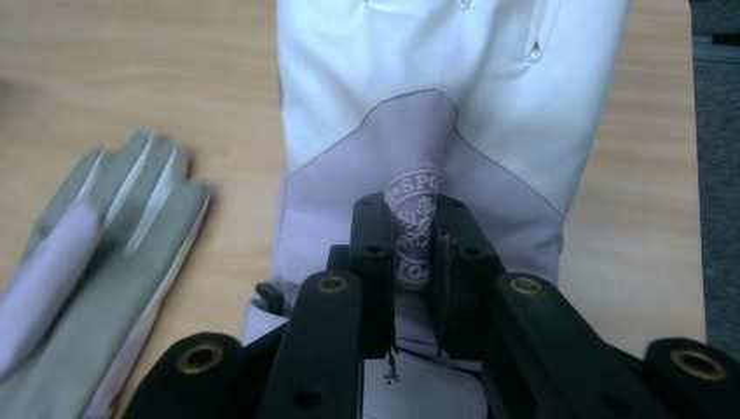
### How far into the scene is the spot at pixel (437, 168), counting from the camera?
9.8 cm, roughly.

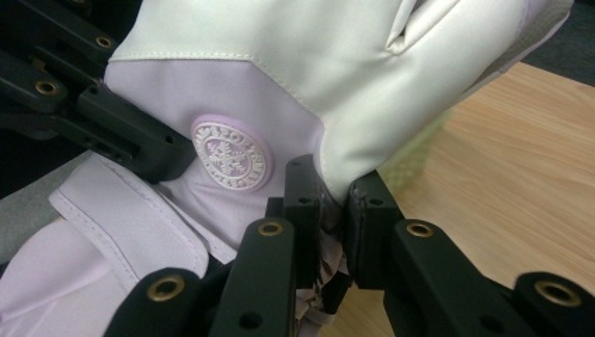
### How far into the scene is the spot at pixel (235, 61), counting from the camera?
8.2 cm, roughly.

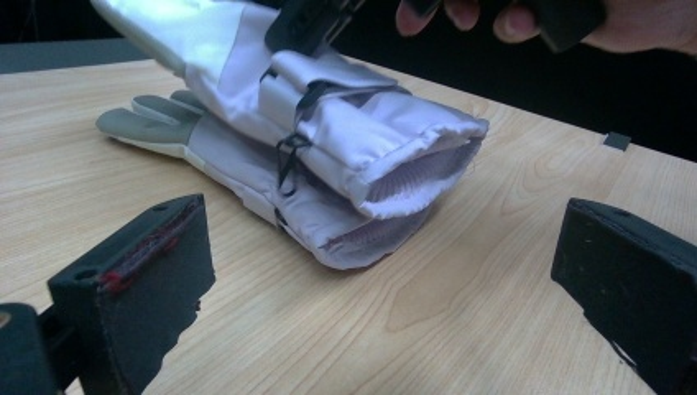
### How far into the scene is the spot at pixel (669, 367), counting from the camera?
6.5 cm, roughly.

